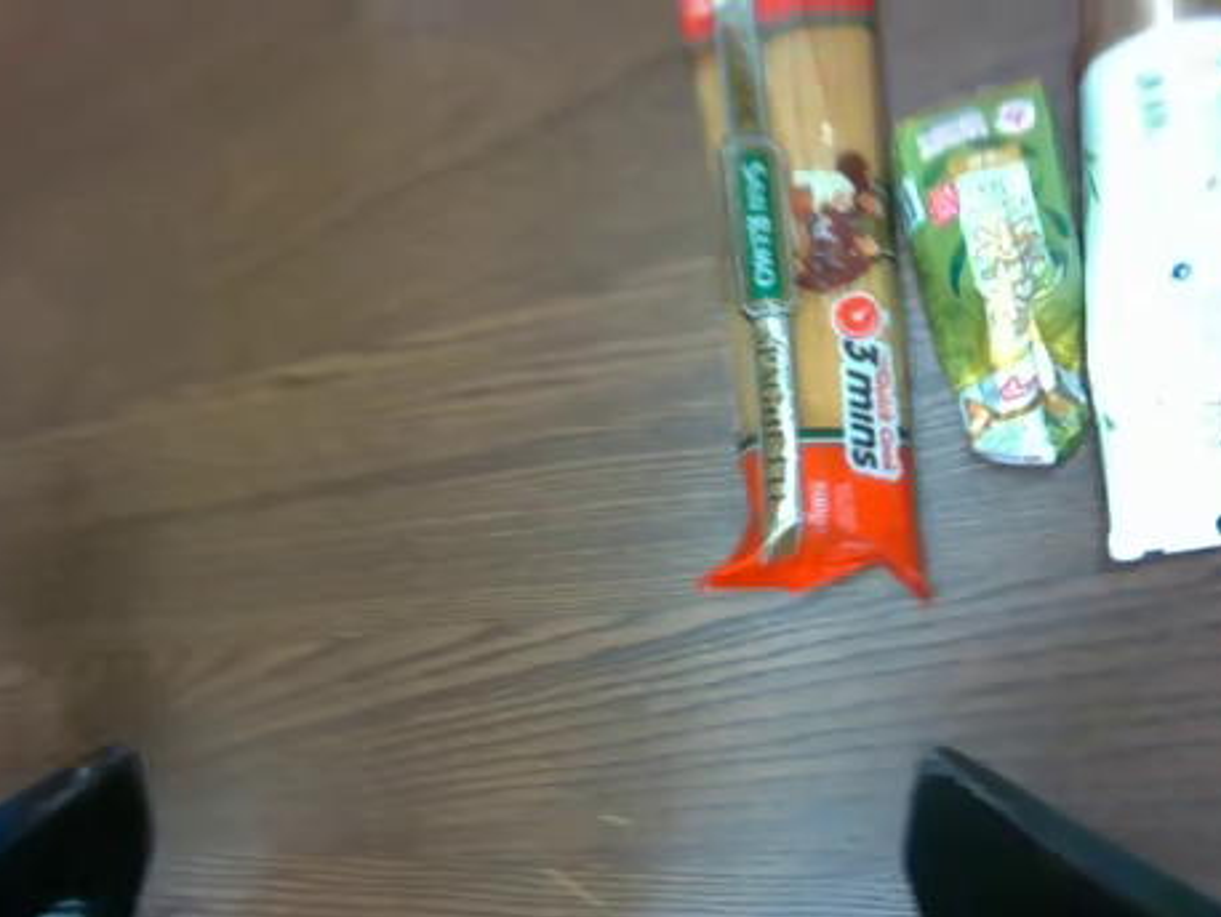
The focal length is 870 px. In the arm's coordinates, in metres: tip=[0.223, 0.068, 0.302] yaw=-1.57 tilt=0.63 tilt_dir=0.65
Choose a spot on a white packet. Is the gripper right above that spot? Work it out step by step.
White packet: pixel (1201, 294)
Going straight down, the gripper lands at: (820, 596)
Gap right in the image ≈ 0.133 m
Gap up in the image ≈ 0.112 m
Image right, in the arm's axes = (cos(yaw), sin(yaw)) = (cos(-1.57), sin(-1.57)) = (0.001, -1.000)
Image up, in the arm's axes = (-sin(yaw), cos(yaw)) = (1.000, 0.001)
Move = gap right * image right + gap up * image up = 0.133 * (0.001, -1.000) + 0.112 * (1.000, 0.001) = (0.112, -0.133) m
New position = tip + move = (0.223, 0.068) + (0.112, -0.133) = (0.335, -0.065) m
Length of the move = sqrt(0.112^2 + (-0.133)^2) = 0.174 m
Lined up (within 0.02 m)? 0.174 >= 0.02, so no
